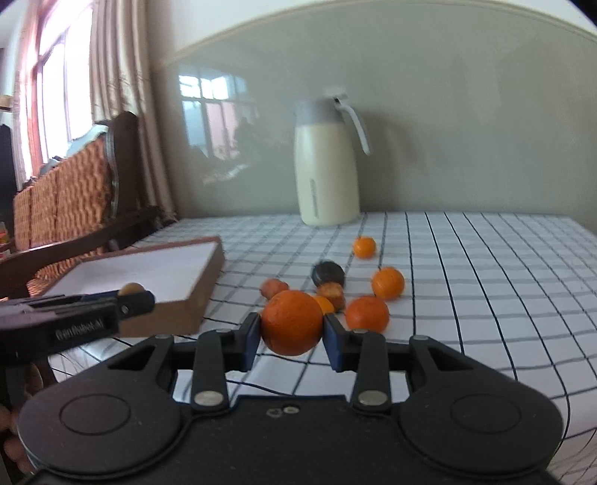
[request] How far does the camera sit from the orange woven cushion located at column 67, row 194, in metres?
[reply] 0.814 m.
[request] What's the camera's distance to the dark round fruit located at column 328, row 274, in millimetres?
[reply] 344 mm.
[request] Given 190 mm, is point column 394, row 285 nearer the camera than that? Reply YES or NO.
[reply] NO.
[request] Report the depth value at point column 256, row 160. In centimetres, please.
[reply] 73.3 cm.
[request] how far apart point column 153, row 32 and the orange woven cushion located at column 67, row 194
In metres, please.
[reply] 0.698 m.
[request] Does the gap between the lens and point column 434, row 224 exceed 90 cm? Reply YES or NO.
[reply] NO.
